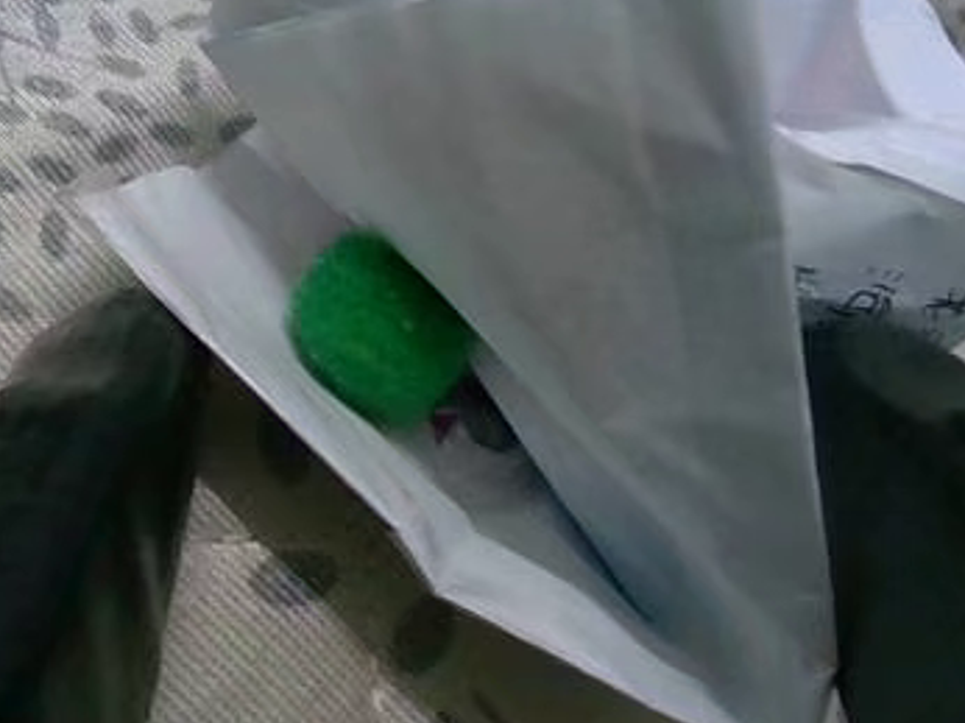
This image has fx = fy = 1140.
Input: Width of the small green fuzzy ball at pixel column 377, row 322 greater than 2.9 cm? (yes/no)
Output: No.
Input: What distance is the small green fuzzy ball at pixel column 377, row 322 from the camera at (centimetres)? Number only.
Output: 10.0
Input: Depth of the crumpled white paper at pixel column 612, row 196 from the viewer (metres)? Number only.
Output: 0.081
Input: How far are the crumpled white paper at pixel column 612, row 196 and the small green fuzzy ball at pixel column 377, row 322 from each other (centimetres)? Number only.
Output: 2.7
